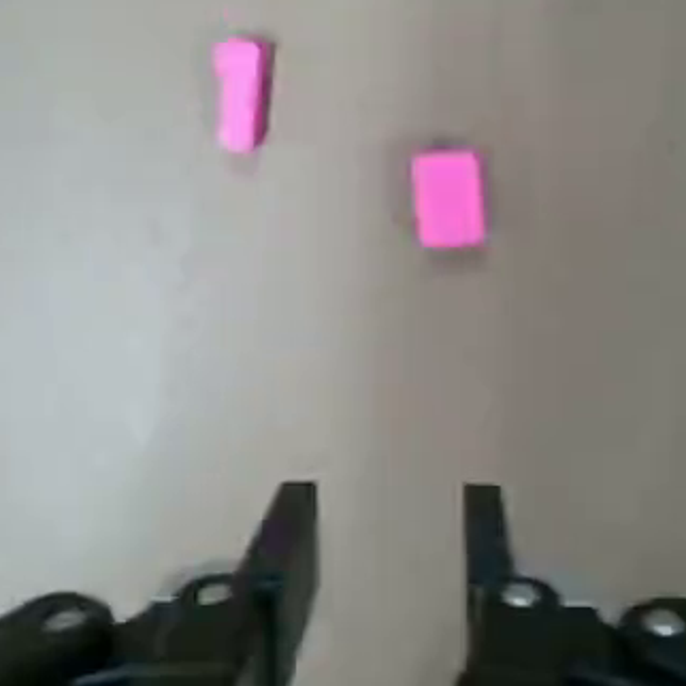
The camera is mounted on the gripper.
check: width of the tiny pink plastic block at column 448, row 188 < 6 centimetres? yes
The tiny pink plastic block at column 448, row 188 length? It's 3.4 centimetres long.
